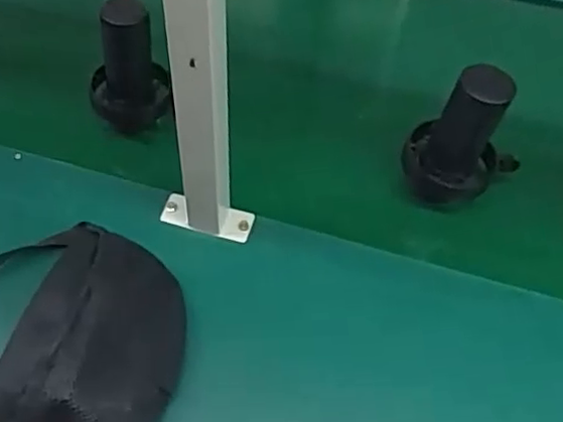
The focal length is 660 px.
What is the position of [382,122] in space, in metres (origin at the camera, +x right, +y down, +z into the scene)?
(0.131, -0.117, 0.880)

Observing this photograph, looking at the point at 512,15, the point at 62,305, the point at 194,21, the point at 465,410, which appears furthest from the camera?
the point at 512,15

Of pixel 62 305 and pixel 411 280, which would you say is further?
pixel 411 280

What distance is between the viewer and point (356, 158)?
89.7 cm

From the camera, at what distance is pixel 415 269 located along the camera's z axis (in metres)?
0.686

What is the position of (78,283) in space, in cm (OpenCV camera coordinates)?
(-18.4, 6.6, 57.9)

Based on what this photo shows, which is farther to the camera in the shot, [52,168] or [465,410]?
[52,168]

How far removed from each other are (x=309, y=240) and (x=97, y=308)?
0.255 meters

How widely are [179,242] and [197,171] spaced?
12.3 centimetres

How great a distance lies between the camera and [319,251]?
0.700 m

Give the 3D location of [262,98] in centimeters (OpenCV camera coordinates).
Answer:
(-2.7, -15.1, 87.8)

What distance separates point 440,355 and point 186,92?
339 mm

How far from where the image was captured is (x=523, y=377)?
24.80 inches

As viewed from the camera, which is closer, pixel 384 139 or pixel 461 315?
pixel 461 315

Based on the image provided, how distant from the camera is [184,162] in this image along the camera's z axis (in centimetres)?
61.1

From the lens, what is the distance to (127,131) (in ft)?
2.598

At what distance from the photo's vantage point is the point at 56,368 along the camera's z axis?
0.518 m

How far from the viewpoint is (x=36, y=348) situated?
0.521 metres

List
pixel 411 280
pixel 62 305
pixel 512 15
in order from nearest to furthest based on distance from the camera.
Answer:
pixel 62 305 → pixel 411 280 → pixel 512 15

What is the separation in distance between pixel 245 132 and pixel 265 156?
0.142 feet

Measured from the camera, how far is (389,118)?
877 millimetres

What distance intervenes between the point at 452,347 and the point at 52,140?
531mm

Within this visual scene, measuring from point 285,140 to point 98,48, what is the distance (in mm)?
298
